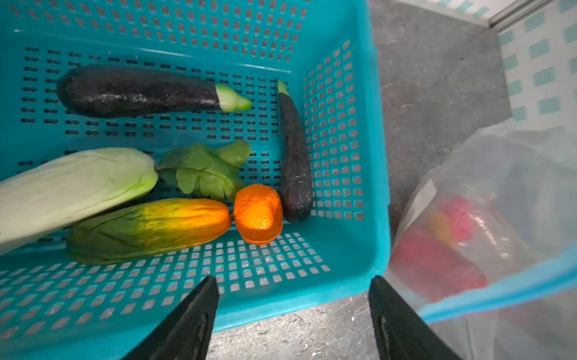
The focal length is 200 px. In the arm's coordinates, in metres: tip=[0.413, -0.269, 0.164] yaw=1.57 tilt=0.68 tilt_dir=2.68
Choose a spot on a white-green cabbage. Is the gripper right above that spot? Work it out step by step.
White-green cabbage: pixel (71, 187)
Going straight down, the gripper lands at: (253, 247)
Gap right in the image ≈ -0.135 m
Gap up in the image ≈ 0.050 m
Image right, in the arm's axes = (cos(yaw), sin(yaw)) = (cos(1.57), sin(1.57)) = (0.001, 1.000)
Image up, in the arm's axes = (-sin(yaw), cos(yaw)) = (-1.000, 0.001)
Move = gap right × image right + gap up × image up = -0.135 × (0.001, 1.000) + 0.050 × (-1.000, 0.001) = (-0.050, -0.135) m
Target = tip + move = (0.413, -0.269) + (-0.050, -0.135) = (0.363, -0.404) m
Distance to move = √((-0.050)² + (-0.135)²) = 0.144 m
Lined up (within 0.02 m)? 0.144 ≥ 0.02, so no
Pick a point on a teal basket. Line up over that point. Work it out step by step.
Teal basket: pixel (379, 187)
Going straight down, the gripper lands at: (253, 247)
Gap right in the image ≈ 0.099 m
Gap up in the image ≈ 0.051 m
Image right, in the arm's axes = (cos(yaw), sin(yaw)) = (cos(1.57), sin(1.57)) = (0.001, 1.000)
Image up, in the arm's axes = (-sin(yaw), cos(yaw)) = (-1.000, 0.001)
Move = gap right × image right + gap up × image up = 0.099 × (0.001, 1.000) + 0.051 × (-1.000, 0.001) = (-0.051, 0.099) m
Target = tip + move = (0.413, -0.269) + (-0.051, 0.099) = (0.362, -0.170) m
Distance to move = √((-0.051)² + 0.099²) = 0.111 m
Lined up to begin with (within 0.02 m)? 0.111 ≥ 0.02, so no
